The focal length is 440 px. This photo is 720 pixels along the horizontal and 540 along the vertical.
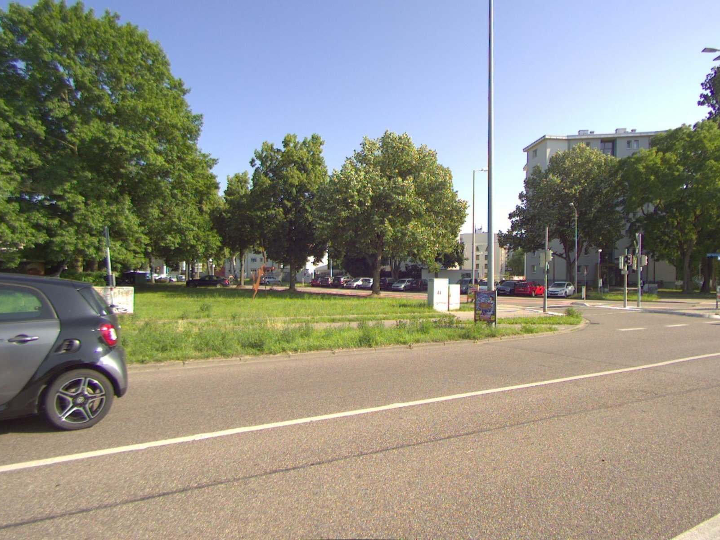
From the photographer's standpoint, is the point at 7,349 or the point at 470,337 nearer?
the point at 7,349

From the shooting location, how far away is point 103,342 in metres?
4.53

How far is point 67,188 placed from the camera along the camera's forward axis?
2908 cm

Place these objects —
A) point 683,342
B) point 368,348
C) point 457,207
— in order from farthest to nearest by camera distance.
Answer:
1. point 457,207
2. point 683,342
3. point 368,348

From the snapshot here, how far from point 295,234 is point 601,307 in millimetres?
23956

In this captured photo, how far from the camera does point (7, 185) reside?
91.9 feet

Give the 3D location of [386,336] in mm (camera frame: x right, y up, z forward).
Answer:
(622, -1511, 10507)

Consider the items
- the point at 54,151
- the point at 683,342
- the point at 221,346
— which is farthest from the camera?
the point at 54,151

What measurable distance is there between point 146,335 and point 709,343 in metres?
11.9

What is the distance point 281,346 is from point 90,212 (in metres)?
26.2

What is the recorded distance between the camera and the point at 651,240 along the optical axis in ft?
170

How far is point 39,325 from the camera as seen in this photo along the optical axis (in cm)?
428

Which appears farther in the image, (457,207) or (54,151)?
(54,151)

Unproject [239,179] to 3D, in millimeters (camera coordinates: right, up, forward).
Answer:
(-13135, 9471, 48239)

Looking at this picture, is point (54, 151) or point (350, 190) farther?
point (54, 151)

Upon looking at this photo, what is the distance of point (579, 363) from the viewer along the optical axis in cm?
795

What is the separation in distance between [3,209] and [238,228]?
17531 mm

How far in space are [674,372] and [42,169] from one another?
117ft

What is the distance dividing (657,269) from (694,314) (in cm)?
5723

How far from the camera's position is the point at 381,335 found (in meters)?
10.6

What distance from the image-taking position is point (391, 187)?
2867cm

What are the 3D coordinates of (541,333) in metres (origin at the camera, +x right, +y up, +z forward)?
(5.11, -1.73, 12.49)

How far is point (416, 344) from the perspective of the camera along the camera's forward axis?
10.4 metres
